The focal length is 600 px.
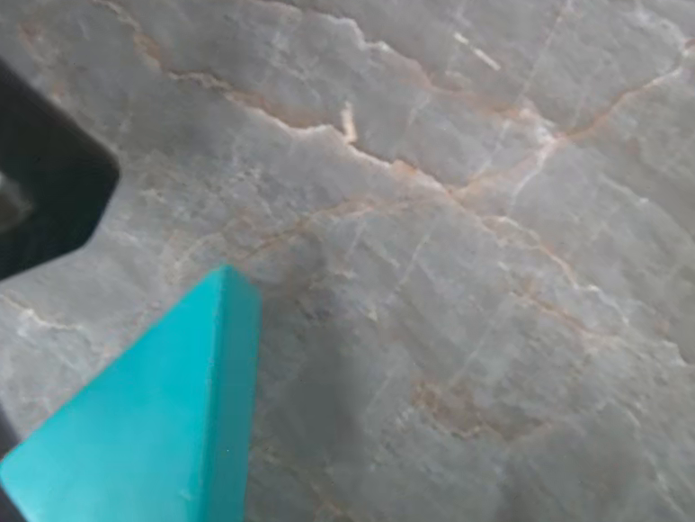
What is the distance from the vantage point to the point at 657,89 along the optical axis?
12.2 cm

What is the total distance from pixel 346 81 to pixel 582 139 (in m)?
0.05

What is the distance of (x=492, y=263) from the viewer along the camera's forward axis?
0.12m

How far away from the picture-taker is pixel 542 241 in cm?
11.8

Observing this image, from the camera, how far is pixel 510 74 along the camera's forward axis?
0.12 metres

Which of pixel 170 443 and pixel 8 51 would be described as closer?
pixel 170 443

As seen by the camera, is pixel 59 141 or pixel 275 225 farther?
pixel 275 225

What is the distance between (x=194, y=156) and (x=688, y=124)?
0.333 ft

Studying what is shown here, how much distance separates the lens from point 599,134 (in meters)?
0.12

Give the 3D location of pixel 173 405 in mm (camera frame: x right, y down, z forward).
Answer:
(-26, 20, 92)

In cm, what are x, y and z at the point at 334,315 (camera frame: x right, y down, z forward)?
(-0.2, 1.0, 11.8)

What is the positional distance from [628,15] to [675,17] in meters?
0.01

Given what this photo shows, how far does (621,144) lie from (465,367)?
2.12 inches

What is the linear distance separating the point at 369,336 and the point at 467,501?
0.113ft

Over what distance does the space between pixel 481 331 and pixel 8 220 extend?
0.259ft

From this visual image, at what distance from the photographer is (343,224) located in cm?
12.1

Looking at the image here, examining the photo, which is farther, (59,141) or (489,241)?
(489,241)

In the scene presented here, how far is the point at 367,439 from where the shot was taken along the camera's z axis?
0.11 meters

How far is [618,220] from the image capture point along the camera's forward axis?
118 millimetres

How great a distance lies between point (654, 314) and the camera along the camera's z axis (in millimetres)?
114

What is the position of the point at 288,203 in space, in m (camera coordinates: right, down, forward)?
(-0.011, -0.010, 0.123)
